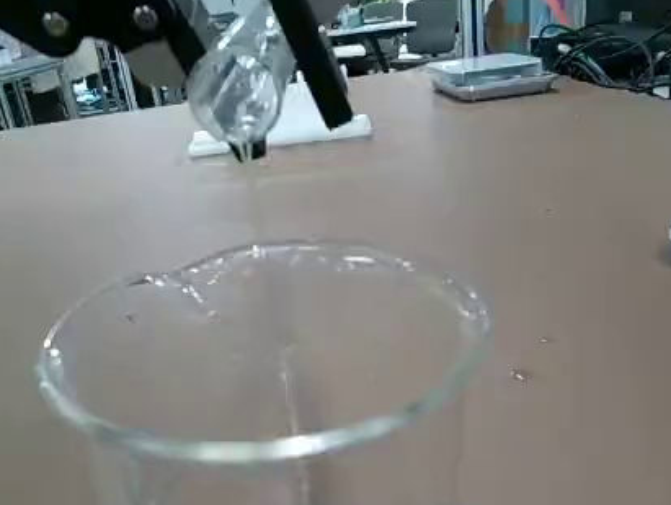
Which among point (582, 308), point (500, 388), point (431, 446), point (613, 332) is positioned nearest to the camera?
point (431, 446)

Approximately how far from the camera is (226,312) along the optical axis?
0.179 meters

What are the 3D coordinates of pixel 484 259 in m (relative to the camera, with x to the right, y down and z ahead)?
(0.089, 0.004, 0.380)

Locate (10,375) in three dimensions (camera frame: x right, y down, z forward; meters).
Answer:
(-0.164, 0.062, 0.315)

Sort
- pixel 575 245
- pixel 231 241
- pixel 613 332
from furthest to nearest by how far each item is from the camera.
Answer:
pixel 231 241 → pixel 575 245 → pixel 613 332

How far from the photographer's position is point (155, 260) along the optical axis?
1.465 ft

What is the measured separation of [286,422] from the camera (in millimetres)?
188

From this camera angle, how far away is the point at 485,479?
205 mm

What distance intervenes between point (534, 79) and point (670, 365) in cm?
73.0

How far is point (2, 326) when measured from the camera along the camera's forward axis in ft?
1.225

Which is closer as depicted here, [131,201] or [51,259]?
[51,259]

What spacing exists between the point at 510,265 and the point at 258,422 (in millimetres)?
225

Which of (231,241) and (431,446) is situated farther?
(231,241)

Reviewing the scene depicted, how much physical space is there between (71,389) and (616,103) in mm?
787

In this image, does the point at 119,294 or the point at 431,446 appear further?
the point at 119,294

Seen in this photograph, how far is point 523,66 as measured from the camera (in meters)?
0.946

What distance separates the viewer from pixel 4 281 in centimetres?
44.4

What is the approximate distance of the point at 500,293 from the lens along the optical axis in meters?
0.334

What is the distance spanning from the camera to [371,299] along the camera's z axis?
165 millimetres

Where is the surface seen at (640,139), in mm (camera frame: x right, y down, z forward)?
(289, -106, 604)

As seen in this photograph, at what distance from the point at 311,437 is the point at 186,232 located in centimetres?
41.0

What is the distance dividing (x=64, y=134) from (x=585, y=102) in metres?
0.840

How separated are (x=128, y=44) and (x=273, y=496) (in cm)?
13.6
